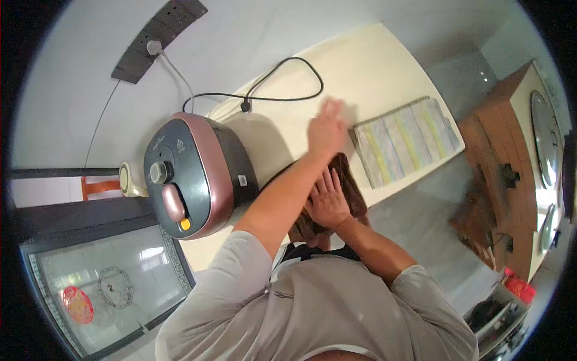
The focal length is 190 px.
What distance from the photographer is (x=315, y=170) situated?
1.405 feet

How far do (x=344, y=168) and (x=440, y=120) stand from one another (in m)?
0.359

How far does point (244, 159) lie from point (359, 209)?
365 millimetres

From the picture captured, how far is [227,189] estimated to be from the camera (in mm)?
387

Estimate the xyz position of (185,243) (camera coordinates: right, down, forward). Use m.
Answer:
(-1.014, 0.626, 1.424)

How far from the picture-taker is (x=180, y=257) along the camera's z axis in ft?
5.502

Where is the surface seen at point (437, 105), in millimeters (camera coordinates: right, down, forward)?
(446, -222, 417)

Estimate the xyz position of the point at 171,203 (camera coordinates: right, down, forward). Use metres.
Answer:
(-0.284, 0.062, 0.356)

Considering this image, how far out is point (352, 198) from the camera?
0.502m

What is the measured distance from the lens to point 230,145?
526 mm

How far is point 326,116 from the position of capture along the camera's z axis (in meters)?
0.440

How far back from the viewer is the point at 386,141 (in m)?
0.470

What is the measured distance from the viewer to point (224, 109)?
0.620 meters

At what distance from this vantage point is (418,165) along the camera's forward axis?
0.448m
